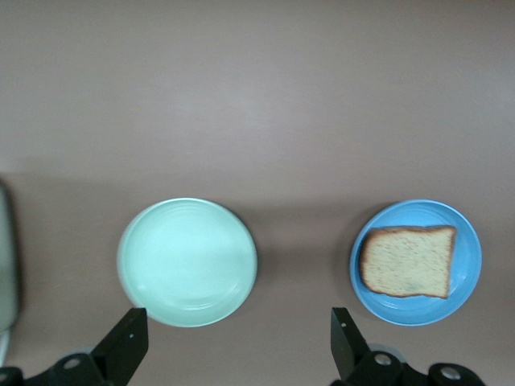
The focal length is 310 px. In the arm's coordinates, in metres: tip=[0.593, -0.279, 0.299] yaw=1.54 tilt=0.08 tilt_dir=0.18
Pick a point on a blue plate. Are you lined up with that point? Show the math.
Blue plate: pixel (414, 310)
Spot straight below the gripper: (249, 203)
Error right in the picture ~ 0.255 m
Error up in the picture ~ -0.175 m
Picture right, in the arm's axes = (cos(yaw), sin(yaw)) = (cos(1.54), sin(1.54)) = (0.031, 1.000)
Picture up, in the arm's axes = (-sin(yaw), cos(yaw)) = (-1.000, 0.031)
Move = error right * picture right + error up * picture up = 0.255 * (0.031, 1.000) + (-0.175) * (-1.000, 0.031) = (0.183, 0.250) m
New position = tip + move = (0.593, -0.279) + (0.183, 0.250) = (0.776, -0.029) m
Distance to move = sqrt(0.183**2 + 0.250**2) = 0.310 m
Lined up (within 0.02 m)? 0.310 >= 0.02, so no
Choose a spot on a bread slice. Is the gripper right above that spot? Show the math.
Bread slice: pixel (405, 260)
Spot straight below the gripper: (249, 203)
Error right in the picture ~ 0.230 m
Error up in the picture ~ -0.089 m
Picture right, in the arm's axes = (cos(yaw), sin(yaw)) = (cos(1.54), sin(1.54)) = (0.031, 1.000)
Picture up, in the arm's axes = (-sin(yaw), cos(yaw)) = (-1.000, 0.031)
Move = error right * picture right + error up * picture up = 0.230 * (0.031, 1.000) + (-0.089) * (-1.000, 0.031) = (0.096, 0.227) m
New position = tip + move = (0.593, -0.279) + (0.096, 0.227) = (0.689, -0.052) m
Distance to move = sqrt(0.096**2 + 0.227**2) = 0.246 m
Lined up (within 0.02 m)? 0.246 >= 0.02, so no
